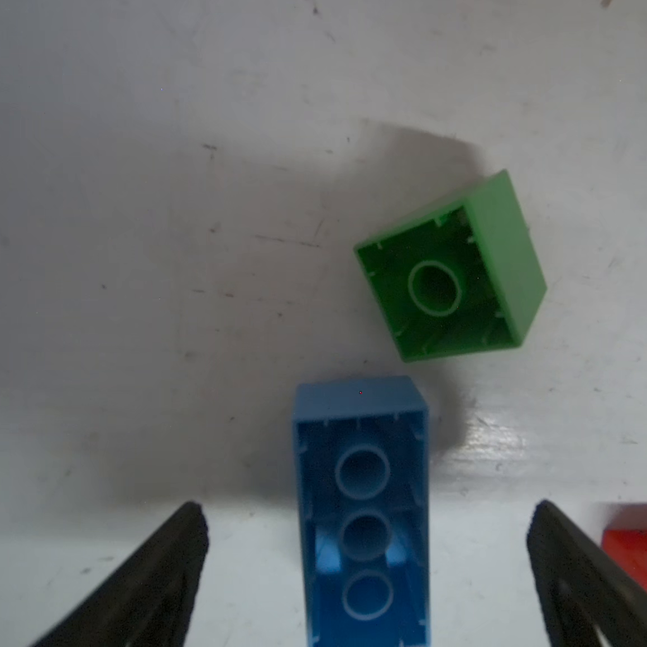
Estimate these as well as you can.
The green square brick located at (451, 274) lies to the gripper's right.
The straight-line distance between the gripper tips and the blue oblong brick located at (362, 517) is 1 millimetre.
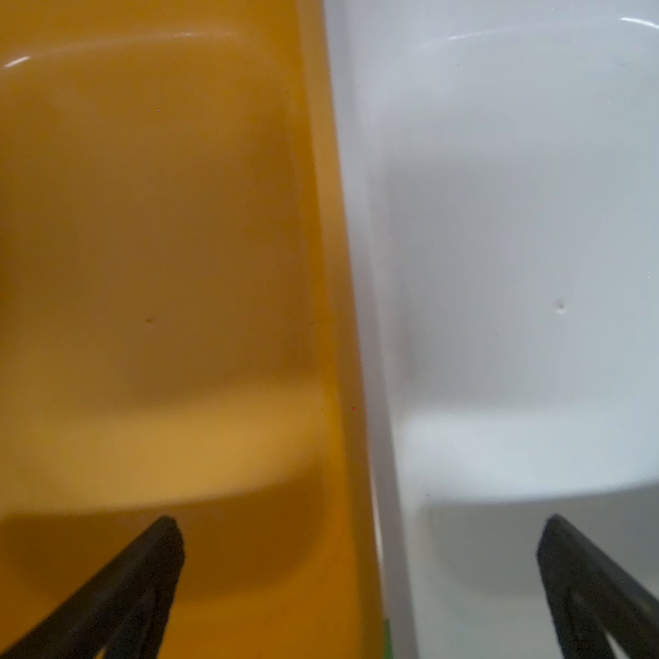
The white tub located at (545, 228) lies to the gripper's right.
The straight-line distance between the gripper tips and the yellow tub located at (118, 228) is 142 millimetres.
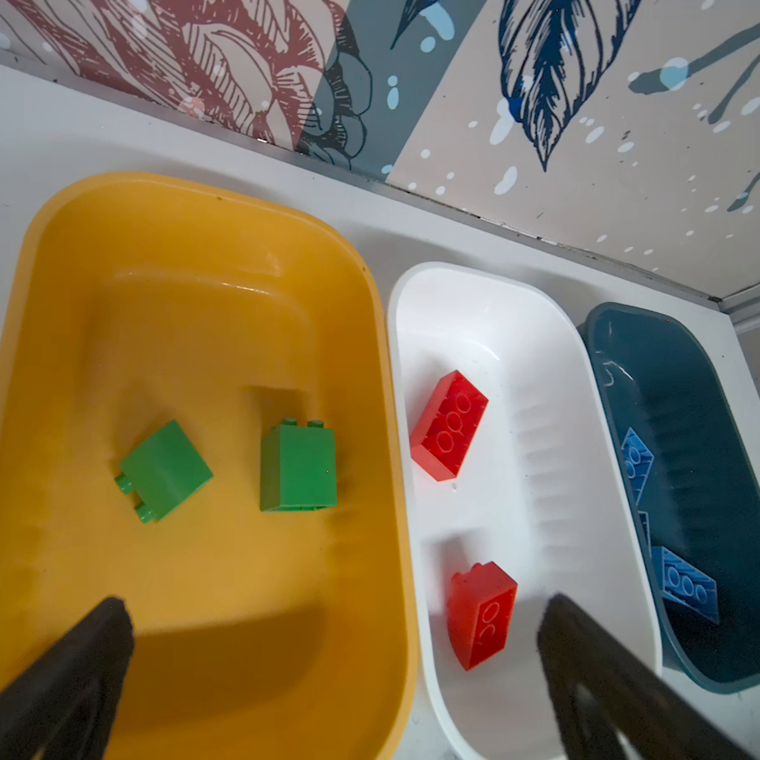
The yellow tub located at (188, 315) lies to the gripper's left.
